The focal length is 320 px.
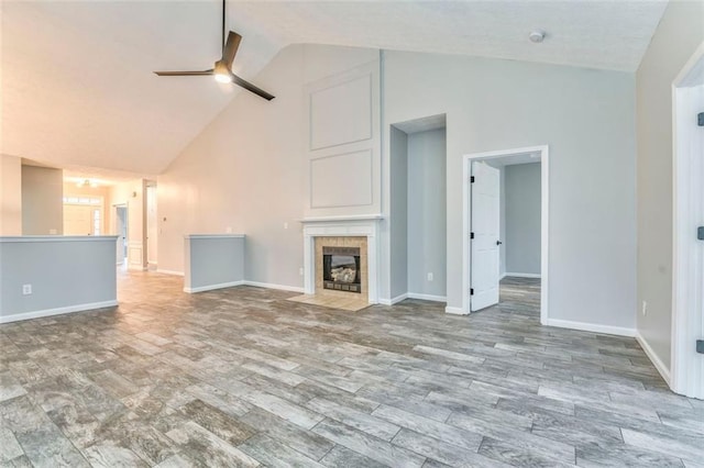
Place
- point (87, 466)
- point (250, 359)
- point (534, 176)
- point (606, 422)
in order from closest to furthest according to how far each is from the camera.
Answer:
point (87, 466)
point (606, 422)
point (250, 359)
point (534, 176)

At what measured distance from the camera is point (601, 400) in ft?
6.75

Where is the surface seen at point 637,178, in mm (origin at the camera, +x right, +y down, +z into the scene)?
(2856, -556, 3164)

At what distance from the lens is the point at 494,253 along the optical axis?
4773 mm

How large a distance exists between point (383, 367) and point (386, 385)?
0.97 feet

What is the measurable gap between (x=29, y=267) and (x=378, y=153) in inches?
195

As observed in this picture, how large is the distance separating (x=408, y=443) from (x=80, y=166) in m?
9.42

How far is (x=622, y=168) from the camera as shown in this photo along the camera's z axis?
327 centimetres

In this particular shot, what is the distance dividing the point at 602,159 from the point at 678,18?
4.94 ft

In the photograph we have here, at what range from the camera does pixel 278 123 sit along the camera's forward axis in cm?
622

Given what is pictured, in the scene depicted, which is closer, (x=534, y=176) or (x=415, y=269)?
(x=415, y=269)

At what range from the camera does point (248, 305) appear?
478cm

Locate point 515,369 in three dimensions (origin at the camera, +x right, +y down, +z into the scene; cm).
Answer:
(130, 108, 252)

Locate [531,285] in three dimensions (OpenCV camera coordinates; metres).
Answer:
(3.64, 1.04, 6.40)

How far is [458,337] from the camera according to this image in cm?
328

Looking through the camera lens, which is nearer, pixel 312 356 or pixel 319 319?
pixel 312 356

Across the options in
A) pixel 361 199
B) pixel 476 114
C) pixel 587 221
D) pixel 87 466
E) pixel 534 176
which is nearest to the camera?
pixel 87 466

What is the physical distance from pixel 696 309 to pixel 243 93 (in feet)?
24.4

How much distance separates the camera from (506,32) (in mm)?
2971

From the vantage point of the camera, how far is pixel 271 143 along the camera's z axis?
6.35 metres

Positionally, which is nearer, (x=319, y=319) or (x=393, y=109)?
(x=319, y=319)

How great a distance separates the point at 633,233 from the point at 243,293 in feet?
18.2

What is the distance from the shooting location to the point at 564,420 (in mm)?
1842
